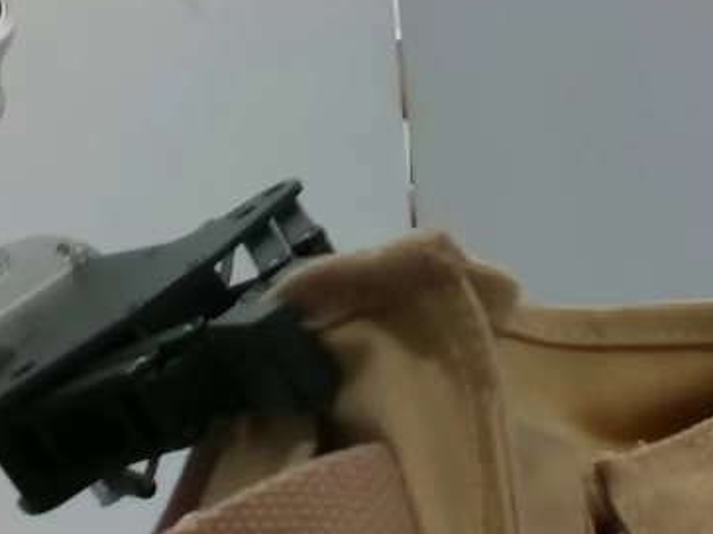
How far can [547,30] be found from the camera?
2.579 ft

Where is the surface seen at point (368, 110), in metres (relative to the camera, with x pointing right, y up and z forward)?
(0.009, 0.122, 0.932)

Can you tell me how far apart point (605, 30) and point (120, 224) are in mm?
358

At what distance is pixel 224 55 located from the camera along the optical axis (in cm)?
87.4

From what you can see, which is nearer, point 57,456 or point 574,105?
point 57,456

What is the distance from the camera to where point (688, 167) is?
0.692 meters

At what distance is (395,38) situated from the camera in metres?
0.939

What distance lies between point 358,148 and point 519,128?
152mm

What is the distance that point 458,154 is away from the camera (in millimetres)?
897

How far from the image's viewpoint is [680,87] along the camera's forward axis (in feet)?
2.255

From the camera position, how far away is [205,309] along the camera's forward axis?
0.742ft

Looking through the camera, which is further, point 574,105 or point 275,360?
point 574,105

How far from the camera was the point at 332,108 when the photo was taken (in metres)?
0.918

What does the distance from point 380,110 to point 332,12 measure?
84 mm

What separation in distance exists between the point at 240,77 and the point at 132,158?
10.2cm

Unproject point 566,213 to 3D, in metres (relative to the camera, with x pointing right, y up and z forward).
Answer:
(0.141, 0.036, 0.796)

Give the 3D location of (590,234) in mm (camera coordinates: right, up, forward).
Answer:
(154, 21, 778)

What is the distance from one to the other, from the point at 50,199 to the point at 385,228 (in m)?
0.264

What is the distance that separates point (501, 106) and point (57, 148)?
309 mm

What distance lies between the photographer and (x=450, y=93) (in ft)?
2.930
